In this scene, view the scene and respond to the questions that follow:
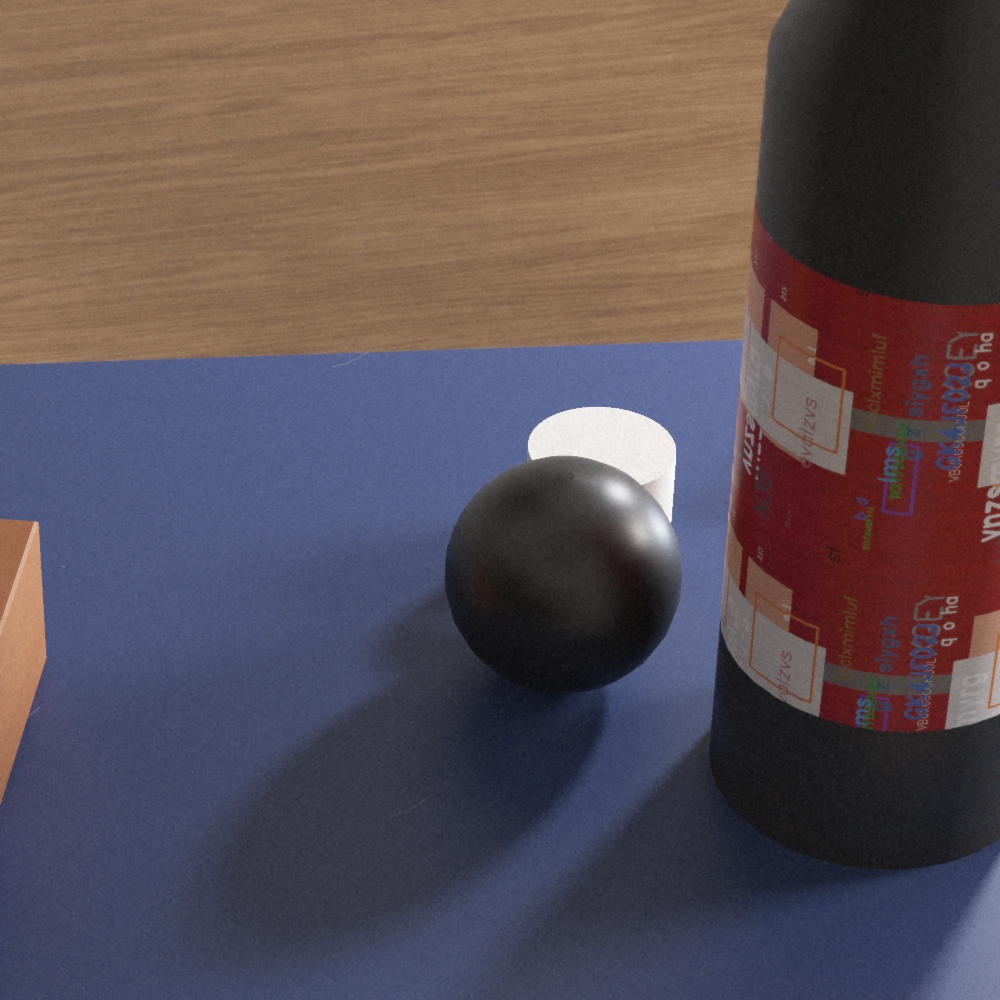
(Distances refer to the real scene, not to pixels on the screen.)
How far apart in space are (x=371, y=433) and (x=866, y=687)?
211 mm

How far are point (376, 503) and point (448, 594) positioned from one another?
3.25 inches

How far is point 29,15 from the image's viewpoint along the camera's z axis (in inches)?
164.87

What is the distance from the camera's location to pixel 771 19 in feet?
13.908

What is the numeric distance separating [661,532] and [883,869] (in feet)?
0.310

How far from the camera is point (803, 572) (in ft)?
2.420

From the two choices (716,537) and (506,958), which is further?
(716,537)

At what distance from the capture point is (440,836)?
2.557 ft

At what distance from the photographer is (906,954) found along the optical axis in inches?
29.59

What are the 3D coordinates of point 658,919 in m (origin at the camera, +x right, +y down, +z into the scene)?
(0.035, 0.093, 0.758)

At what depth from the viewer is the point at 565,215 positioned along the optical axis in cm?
382.8

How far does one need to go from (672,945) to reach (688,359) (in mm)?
240

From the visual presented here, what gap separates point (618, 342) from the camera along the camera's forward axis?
3612mm

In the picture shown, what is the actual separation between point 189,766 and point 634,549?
0.115 m

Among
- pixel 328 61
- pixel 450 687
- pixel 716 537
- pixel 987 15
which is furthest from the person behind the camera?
pixel 328 61

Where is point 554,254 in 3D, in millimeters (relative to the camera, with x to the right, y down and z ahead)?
(60, -270, 3757)

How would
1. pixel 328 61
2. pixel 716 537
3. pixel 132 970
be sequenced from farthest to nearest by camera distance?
pixel 328 61, pixel 716 537, pixel 132 970

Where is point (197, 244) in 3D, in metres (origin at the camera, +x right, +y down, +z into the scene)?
(-0.332, -0.280, 3.752)

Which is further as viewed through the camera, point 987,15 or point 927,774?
point 927,774

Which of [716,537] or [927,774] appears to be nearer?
[927,774]

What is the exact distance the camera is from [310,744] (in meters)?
0.805

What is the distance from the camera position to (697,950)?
75.1cm

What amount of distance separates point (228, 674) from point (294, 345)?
9.101 feet
